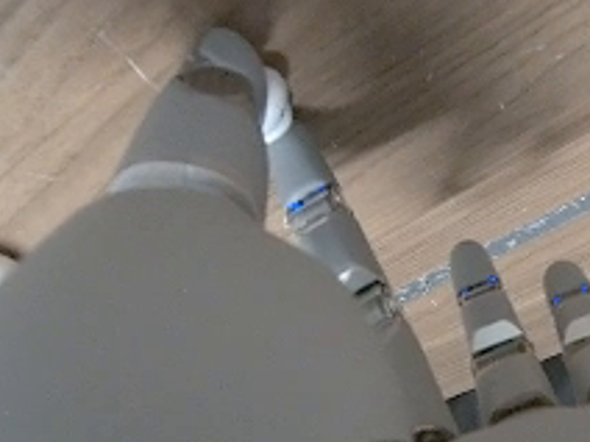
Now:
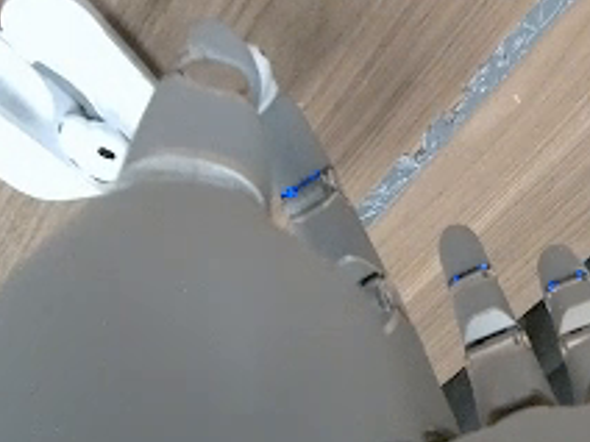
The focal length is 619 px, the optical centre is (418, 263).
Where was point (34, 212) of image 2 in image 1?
out of view
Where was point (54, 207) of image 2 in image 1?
out of view
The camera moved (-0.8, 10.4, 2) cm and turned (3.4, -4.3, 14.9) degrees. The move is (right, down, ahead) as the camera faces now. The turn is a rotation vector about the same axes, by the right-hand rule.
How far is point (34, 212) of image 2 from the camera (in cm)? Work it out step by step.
In image 1: out of view, so can't triangulate
Depth by eye ≈ 21.8 cm
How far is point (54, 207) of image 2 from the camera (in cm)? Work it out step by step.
In image 1: out of view, so can't triangulate
Depth by eye ≈ 21.9 cm
